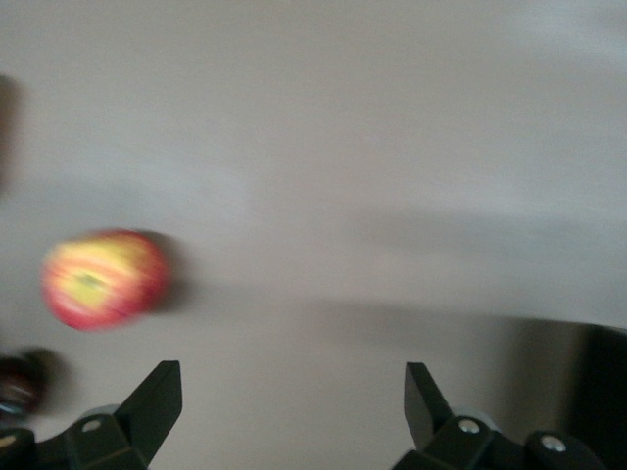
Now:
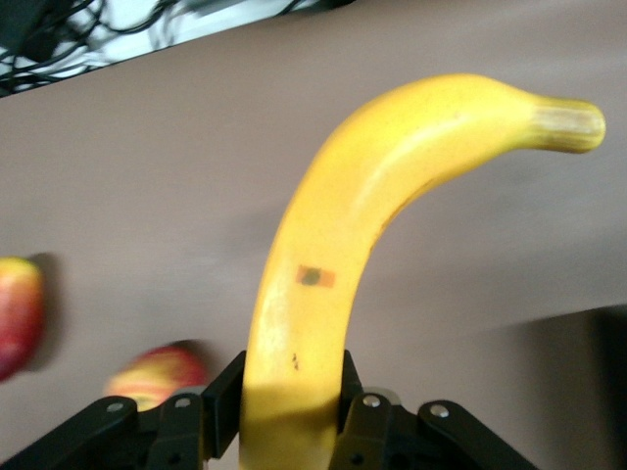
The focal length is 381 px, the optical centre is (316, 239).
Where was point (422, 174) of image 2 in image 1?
moved
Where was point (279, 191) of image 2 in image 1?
[315, 100]
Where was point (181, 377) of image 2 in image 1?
[145, 269]
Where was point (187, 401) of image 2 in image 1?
on the gripper
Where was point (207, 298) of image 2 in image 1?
[195, 193]
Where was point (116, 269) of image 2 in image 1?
[94, 126]
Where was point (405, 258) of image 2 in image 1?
[425, 217]
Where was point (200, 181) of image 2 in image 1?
[227, 57]
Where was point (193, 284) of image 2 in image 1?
[183, 172]
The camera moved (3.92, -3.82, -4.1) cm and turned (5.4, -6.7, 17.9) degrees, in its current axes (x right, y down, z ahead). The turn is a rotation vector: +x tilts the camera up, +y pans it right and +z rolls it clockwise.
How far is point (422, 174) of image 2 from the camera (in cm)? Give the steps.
Same point in image 1: it moved, so can't triangulate
Depth by eye ≈ 12.4 cm
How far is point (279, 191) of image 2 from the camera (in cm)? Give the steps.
Same point in image 1: (315, 100)
Lens distortion: small
With the camera's turn undone = (315, 100) rotated by (-5.4, 6.7, -17.9) degrees = (322, 139)
Disparity in y = 139 - 191 = -52 px
Pixels from centre = 139 - 239 = -100 px
Depth = (focal length * move down - pixels from centre * move ahead) / disparity = (381 * (-3.82) - (-100) * (-4.1)) / (-52) = (-1455.42 - 410) / (-52) = -1865.42 / (-52) = 35.9 cm
